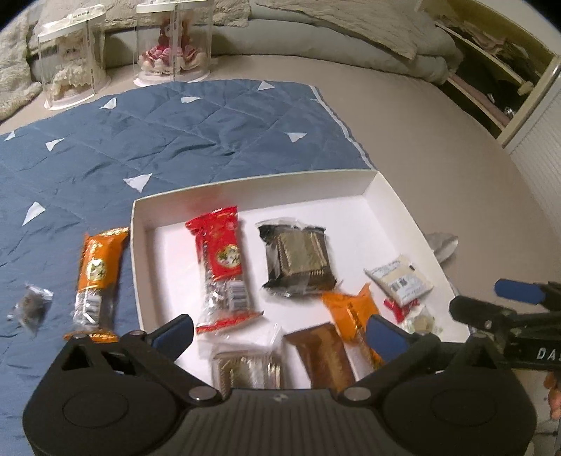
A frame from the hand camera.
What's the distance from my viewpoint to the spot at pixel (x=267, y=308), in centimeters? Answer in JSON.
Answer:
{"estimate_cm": 26}
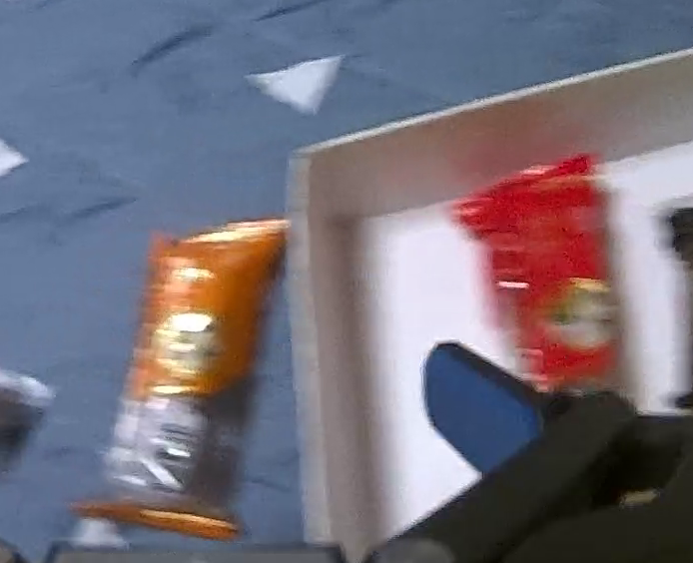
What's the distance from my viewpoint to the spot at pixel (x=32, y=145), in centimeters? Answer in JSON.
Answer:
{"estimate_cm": 36}
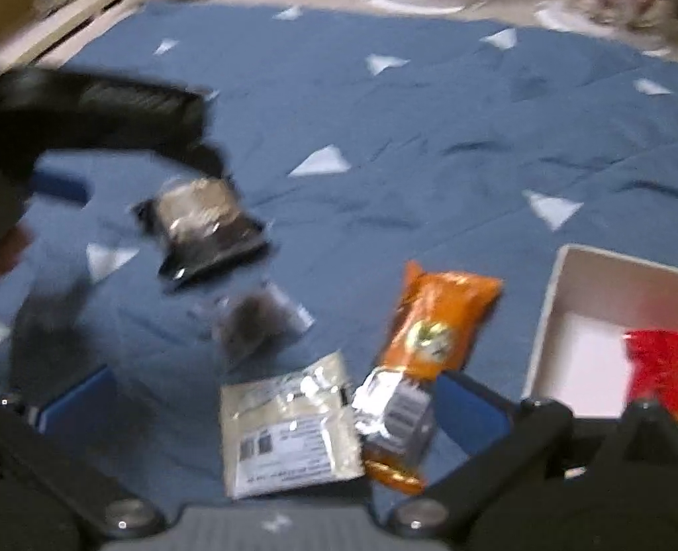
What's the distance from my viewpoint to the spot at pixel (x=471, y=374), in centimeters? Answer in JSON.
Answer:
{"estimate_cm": 25}
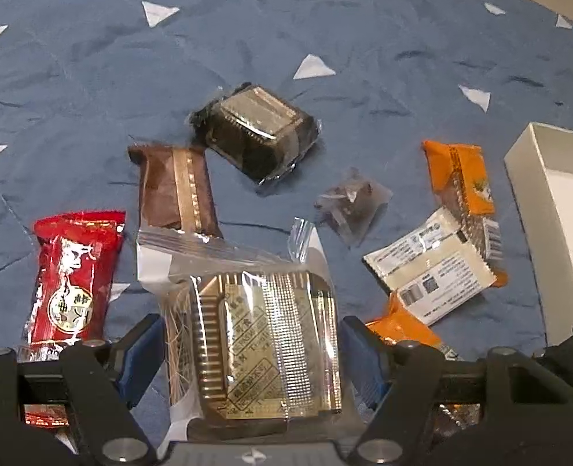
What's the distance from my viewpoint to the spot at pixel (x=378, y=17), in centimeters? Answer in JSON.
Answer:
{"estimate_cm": 44}
